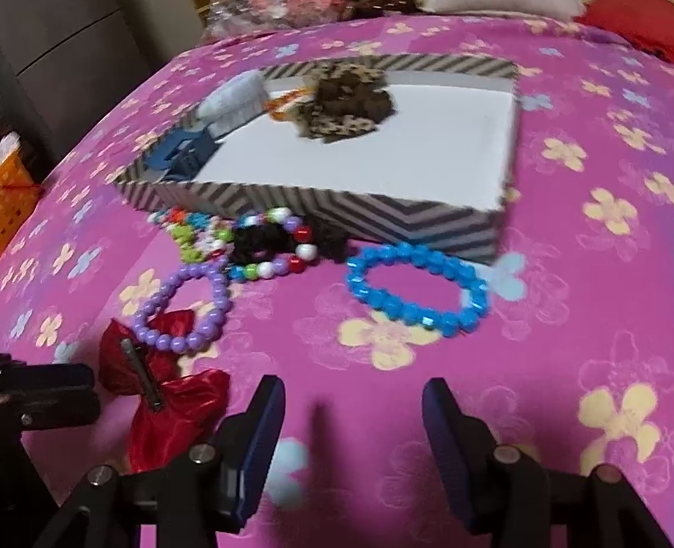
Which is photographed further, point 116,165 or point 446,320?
point 116,165

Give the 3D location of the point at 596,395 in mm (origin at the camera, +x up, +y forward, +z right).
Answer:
(-51, 117, 111)

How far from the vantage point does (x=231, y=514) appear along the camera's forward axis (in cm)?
6.1

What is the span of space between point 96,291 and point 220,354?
0.528 feet

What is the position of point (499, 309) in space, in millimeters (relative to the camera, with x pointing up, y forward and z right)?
(-16, 156, 77)

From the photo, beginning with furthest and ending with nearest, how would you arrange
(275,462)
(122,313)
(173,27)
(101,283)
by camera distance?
(173,27)
(101,283)
(122,313)
(275,462)

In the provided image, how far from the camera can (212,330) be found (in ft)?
0.60

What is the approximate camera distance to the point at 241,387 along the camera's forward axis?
165 millimetres

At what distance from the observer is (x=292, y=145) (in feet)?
0.98

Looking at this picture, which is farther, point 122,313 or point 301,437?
point 122,313

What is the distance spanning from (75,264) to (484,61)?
445 millimetres

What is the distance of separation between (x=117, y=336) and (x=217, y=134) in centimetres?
24.6

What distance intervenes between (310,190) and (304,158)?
0.10 metres

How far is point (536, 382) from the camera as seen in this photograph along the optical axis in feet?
0.43

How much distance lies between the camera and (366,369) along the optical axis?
0.15 metres

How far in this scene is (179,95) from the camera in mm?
571

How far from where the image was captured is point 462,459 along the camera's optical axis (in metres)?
0.07

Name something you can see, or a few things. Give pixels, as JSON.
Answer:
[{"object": "turquoise bead bracelet", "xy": [416, 288]}]
